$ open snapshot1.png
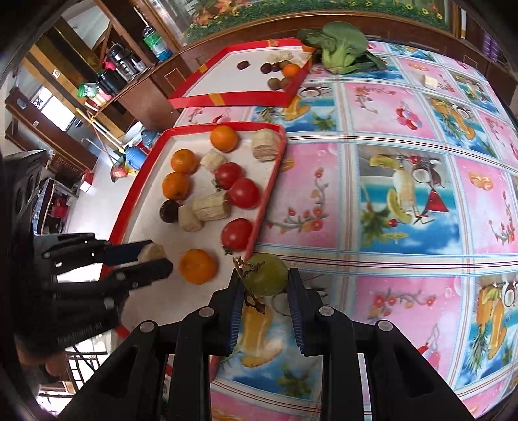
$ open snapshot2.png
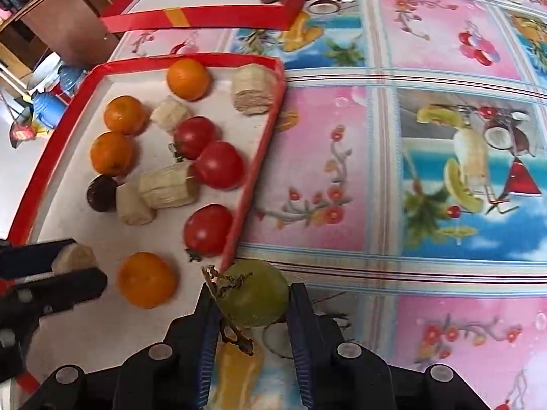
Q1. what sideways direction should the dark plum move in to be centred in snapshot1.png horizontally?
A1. right

